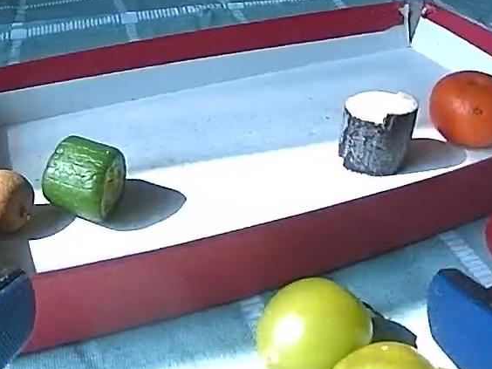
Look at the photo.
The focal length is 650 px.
Q: Work out whether the bark-covered stub or the small brown fruit is the more distant one.
a. the bark-covered stub
b. the small brown fruit
A: a.
Q: How far should the jaws open to grab the bark-covered stub?
a. 2.0 centimetres
b. 3.3 centimetres
c. 1.2 centimetres
A: b.
Q: Which has the larger distance to the camera, the green chunk or the red tray?
a. the green chunk
b. the red tray
A: a.
